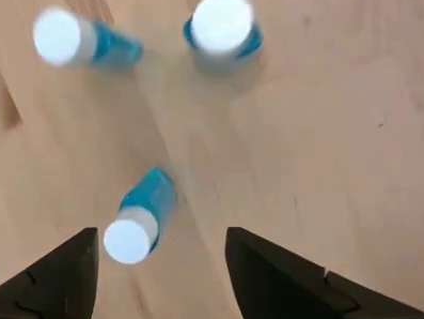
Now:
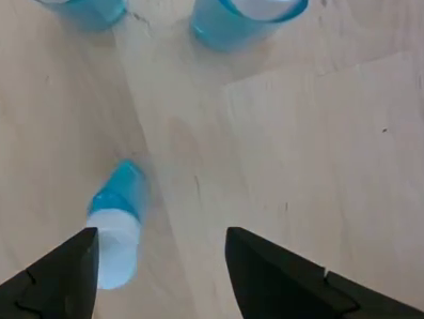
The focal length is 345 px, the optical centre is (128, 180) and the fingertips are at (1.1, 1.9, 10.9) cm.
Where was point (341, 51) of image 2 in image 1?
[330, 59]
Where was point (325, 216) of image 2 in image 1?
[337, 208]
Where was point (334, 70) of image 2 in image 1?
[327, 74]
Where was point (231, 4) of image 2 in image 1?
[202, 50]
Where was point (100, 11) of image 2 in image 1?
[120, 56]
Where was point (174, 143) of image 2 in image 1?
[192, 152]
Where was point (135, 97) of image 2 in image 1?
[156, 118]
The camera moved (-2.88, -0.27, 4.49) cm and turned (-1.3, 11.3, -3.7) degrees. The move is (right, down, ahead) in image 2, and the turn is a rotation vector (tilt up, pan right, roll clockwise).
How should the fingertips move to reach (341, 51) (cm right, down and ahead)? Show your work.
In image 1: (330, 59)
Lens distortion: small
Corrected for the turn = (330, 59) rotated by (1.3, -11.3, 3.7) degrees = (255, 72)
Parallax in x = 255 - 341 = -86 px
Pixels from centre = 255 - 128 = 127 px
Depth = (focal length * move right - pixels from centre * move ahead) / parallax = (345 * (-2.88) - 127 * 4.49) / (-86) = (-993.6 - 570.23) / (-86) = -1563.83 / (-86) = 18.2 cm
Right of the camera = (x - centre x) * depth / focal length = (341 - 128) * 18.2 / 345 = 11.2 cm
Down from the camera = (y - centre y) * depth / focal length = (51 - 180) * 18.2 / 345 = -6.8 cm
Offset = (right, down, depth) - fingertips = (11.2, -6.8, 18.2) - (1.1, 1.9, 10.9) = (10.1, -8.7, 7.3) cm
Between the fingers? no
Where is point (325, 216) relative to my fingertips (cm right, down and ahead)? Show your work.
In image 1: (337, 208)
Lens distortion: small
Corrected for the turn = (337, 208) rotated by (1.3, -11.3, 3.7) degrees = (251, 208)
Parallax in x = 251 - 325 = -74 px
Pixels from centre = 251 - 128 = 123 px
Depth = (focal length * move right - pixels from centre * move ahead) / parallax = (345 * (-2.88) - 123 * 4.49) / (-74) = (-993.6 - 552.27) / (-74) = -1545.87 / (-74) = 20.9 cm
Right of the camera = (x - centre x) * depth / focal length = (325 - 128) * 20.9 / 345 = 11.9 cm
Down from the camera = (y - centre y) * depth / focal length = (216 - 180) * 20.9 / 345 = 2.2 cm
Offset = (right, down, depth) - fingertips = (11.9, 2.2, 20.9) - (1.1, 1.9, 10.9) = (10.8, 0.3, 10.0) cm
Between the fingers? no
